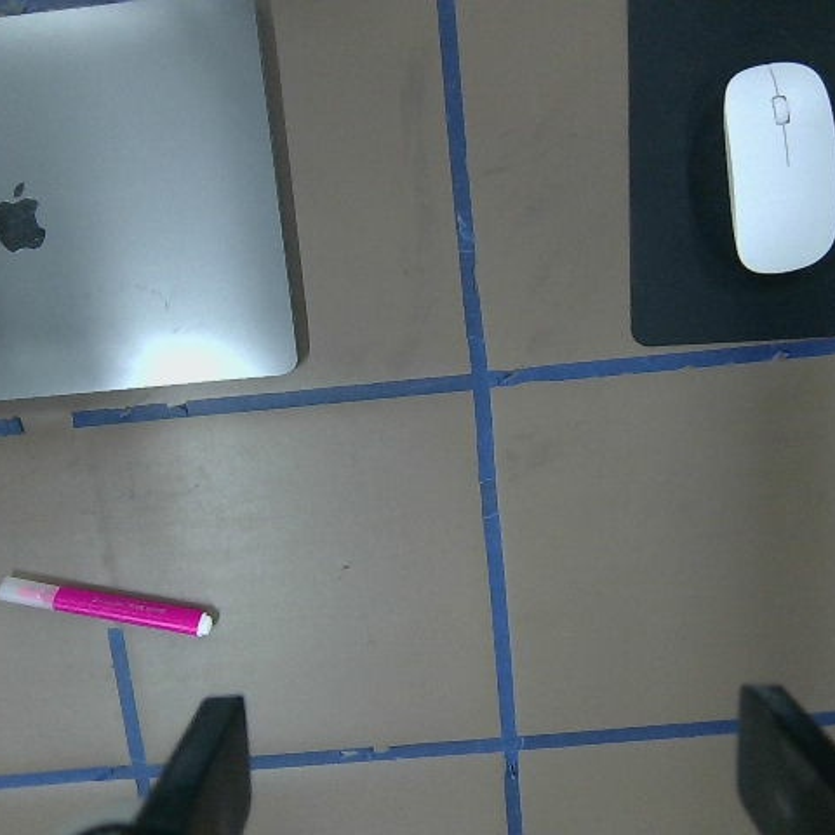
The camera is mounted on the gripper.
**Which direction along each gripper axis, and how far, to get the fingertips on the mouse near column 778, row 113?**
17.6 centimetres to the right / 19.6 centimetres up / 29.3 centimetres forward

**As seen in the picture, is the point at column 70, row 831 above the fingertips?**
no

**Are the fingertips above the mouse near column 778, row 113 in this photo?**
no

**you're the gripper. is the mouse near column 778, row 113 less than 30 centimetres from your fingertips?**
no

